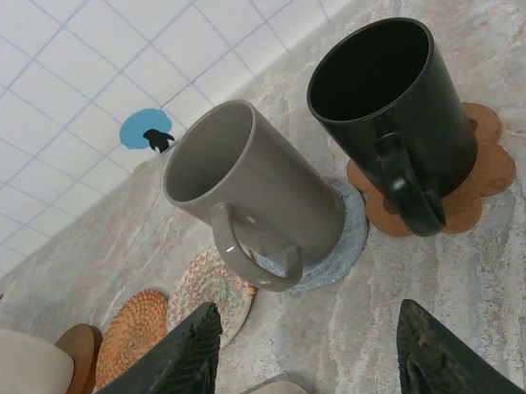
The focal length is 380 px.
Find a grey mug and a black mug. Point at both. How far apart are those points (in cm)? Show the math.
Grey mug: pixel (253, 189), depth ~ 22.1 cm
Black mug: pixel (398, 107), depth ~ 19.1 cm
Difference across the image ~ 8.8 cm
Depth difference = 22.1 - 19.1 = 3.0 cm
Total distance = sqrt(difference across the image**2 + depth difference**2) = sqrt(8.8**2 + 3.0**2) = 9.3 cm
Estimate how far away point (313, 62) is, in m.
0.447
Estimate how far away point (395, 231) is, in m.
0.266
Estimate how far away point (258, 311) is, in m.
0.303
